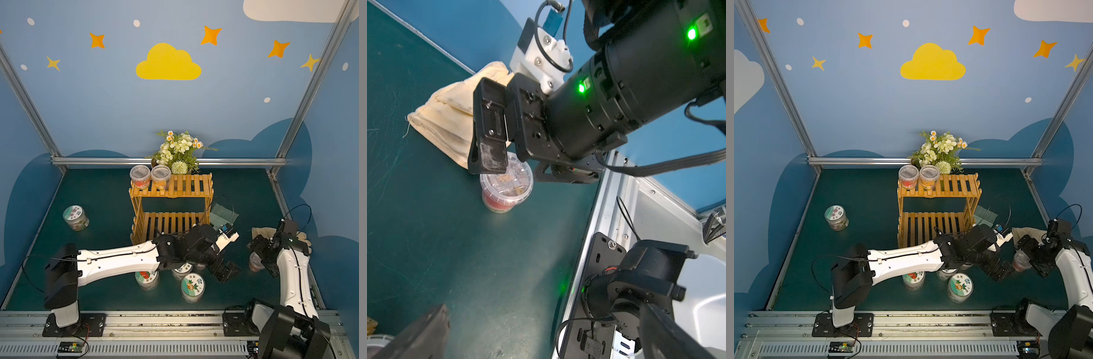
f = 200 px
<question>what's the side-to-side gap from the fingers to the metal rail @ 611,217
[cm] Return JSON. Count right as positive.</question>
<answer>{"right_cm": 12.9}</answer>
<question>How far ahead, along the approach direction, is the metal rail @ 611,217 from the gripper fingers, in cm? Return JSON.</question>
<answer>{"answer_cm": 25.7}</answer>
